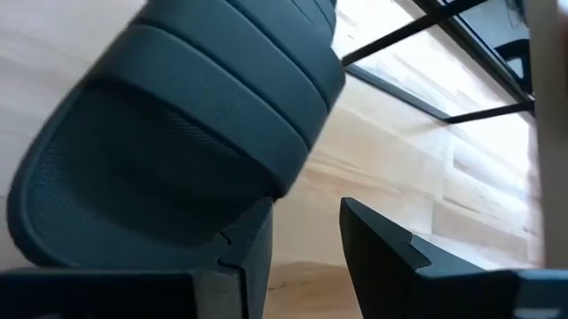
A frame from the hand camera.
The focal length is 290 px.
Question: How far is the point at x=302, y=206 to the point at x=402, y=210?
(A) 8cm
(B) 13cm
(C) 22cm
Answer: (B)

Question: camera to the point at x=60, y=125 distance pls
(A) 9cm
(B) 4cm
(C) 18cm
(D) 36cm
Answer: (A)

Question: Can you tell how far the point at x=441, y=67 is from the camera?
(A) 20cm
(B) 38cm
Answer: (B)

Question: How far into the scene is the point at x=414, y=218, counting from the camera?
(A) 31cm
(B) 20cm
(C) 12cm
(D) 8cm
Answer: (A)

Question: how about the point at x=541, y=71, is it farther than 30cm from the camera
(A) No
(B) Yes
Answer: (A)

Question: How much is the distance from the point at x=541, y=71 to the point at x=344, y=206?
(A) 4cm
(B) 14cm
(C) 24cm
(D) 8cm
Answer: (B)

